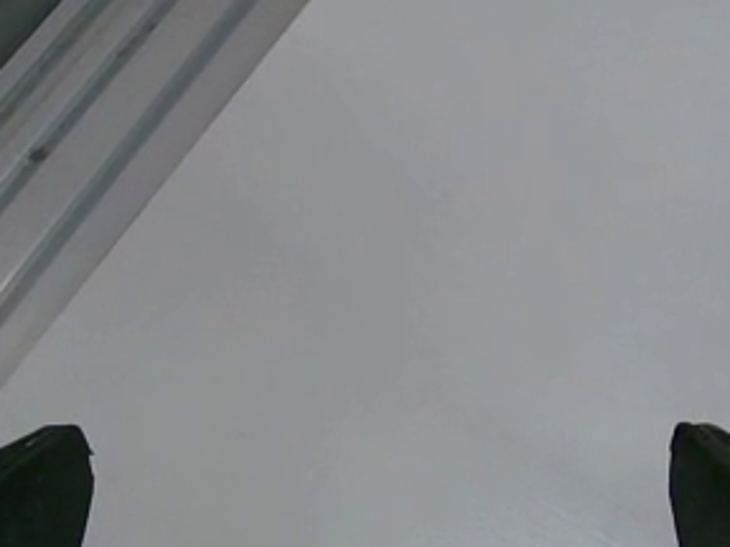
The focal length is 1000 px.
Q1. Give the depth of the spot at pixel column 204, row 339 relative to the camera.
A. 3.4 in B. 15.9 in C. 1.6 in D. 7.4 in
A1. B

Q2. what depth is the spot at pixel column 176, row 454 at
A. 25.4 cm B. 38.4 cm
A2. B

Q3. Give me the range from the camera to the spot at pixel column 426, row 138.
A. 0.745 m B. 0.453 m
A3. B

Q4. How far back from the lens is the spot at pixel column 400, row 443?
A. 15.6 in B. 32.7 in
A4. A

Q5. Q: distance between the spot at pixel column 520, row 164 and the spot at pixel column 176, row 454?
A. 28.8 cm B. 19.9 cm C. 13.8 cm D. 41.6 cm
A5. B

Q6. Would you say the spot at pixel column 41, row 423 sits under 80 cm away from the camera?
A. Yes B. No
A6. A

